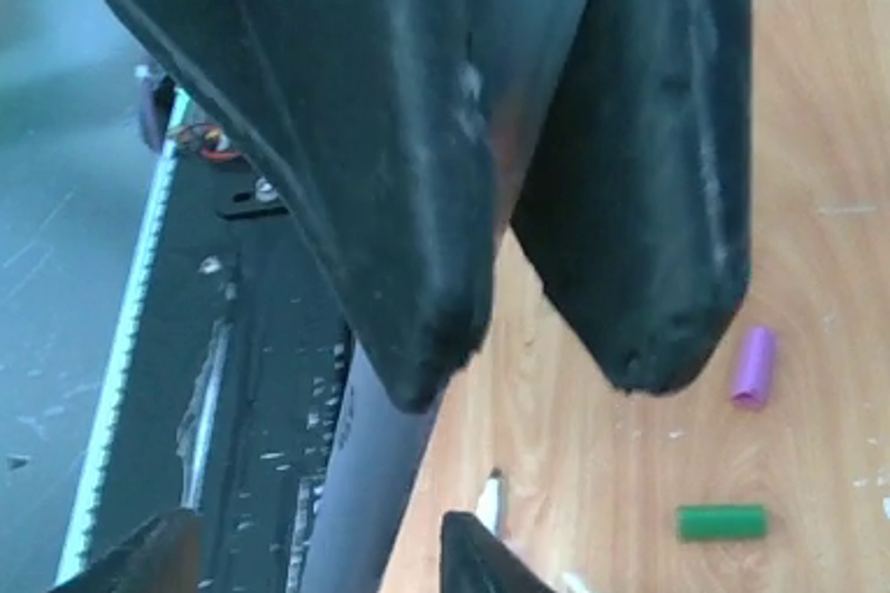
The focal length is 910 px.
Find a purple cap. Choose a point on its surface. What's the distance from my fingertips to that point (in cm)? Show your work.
Where the fingertips would meet: at (316, 536), depth ≈ 14.9 cm
Purple cap: at (758, 354), depth ≈ 35.0 cm
Ahead = object depth - fingertip depth = 35.0 - 14.9 = 20.1 cm
Right of the fingertips ≈ 16.3 cm
Down from the fingertips ≈ -4.4 cm
Distance = √(ahead² + right² + down²) = √(20.1² + 16.3² + (-4.4)²) = 26.2 cm
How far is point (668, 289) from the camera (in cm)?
6.7
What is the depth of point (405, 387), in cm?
6.9
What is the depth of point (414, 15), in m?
0.061
